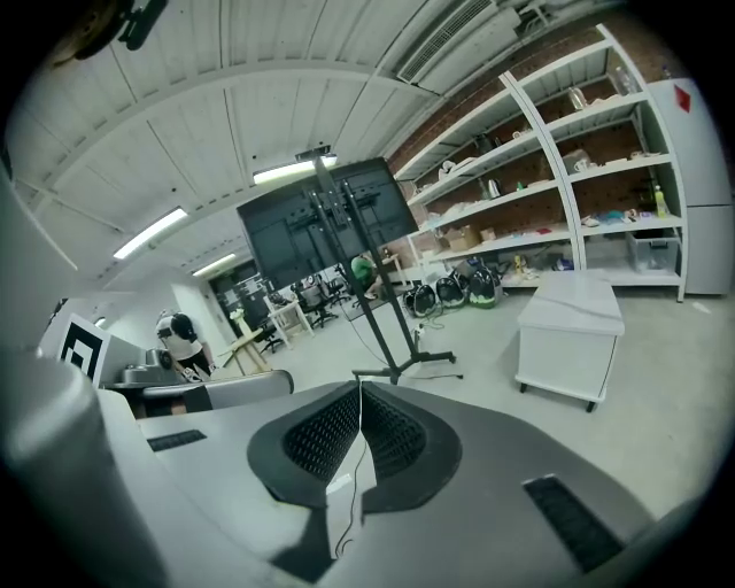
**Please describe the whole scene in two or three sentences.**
The scene is a wide-angle view of a workshop-like room with a white ceiling, bright strip lights and a pale floor. A large display on a black stand is near the centre, with tall white shelves holding assorted items against a brick wall and a white wheeled cabinet to the right. Desks, chairs and people are visible in the background, while grey and black equipment fills the foreground.

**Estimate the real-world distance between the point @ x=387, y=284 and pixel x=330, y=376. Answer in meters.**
1.24 m

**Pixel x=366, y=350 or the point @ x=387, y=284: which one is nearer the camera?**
the point @ x=387, y=284

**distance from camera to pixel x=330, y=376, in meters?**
1.80 m

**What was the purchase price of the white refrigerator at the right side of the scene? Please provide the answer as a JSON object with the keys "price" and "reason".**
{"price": null, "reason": "The purchase price cannot be determined from the photo."}

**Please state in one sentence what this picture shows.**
The picture shows a fisheye view of an indoor workspace with a large display on a black wheeled stand, white shelving, a white cabinet on wheels, and people in the background.

